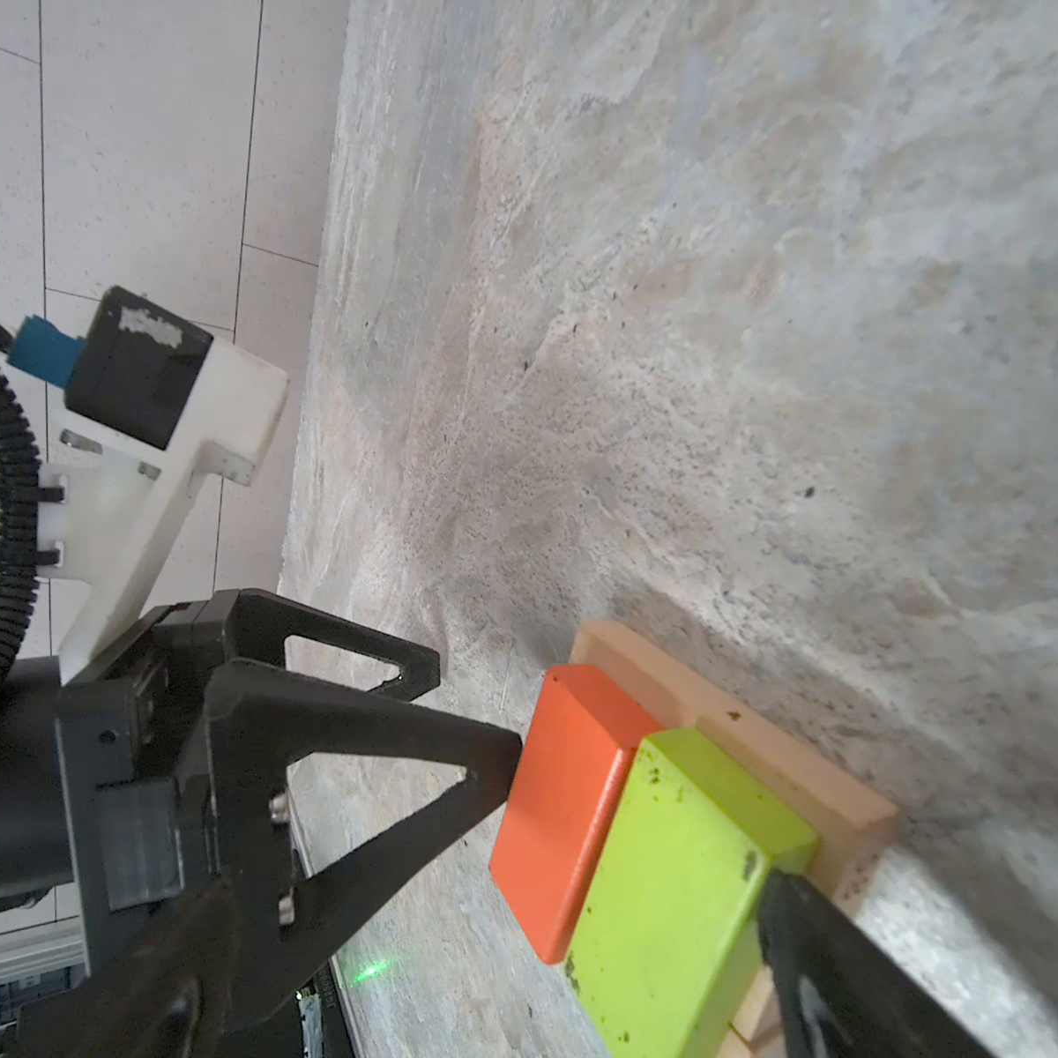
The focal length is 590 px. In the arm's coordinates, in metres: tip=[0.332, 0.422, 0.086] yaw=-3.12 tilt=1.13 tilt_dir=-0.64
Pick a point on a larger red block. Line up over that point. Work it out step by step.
Larger red block: pixel (592, 725)
Going straight down, the gripper lands at: (651, 866)
Gap right in the image ≈ -0.015 m
Gap up in the image ≈ 0.023 m
Image right, in the arm's axes = (cos(yaw), sin(yaw)) = (cos(-3.12), sin(-3.12)) = (-1.000, -0.022)
Image up, in the arm's axes = (-sin(yaw), cos(yaw)) = (0.022, -1.000)
Move = gap right × image right + gap up × image up = -0.015 × (-1.000, -0.022) + 0.023 × (0.022, -1.000) = (0.016, -0.023) m
New position = tip + move = (0.332, 0.422) + (0.016, -0.023) = (0.348, 0.399) m
Length of the move = √(0.016² + (-0.023)²) = 0.028 m
Lined up before the move (within 0.02 m)? 0.028 ≥ 0.02, so no
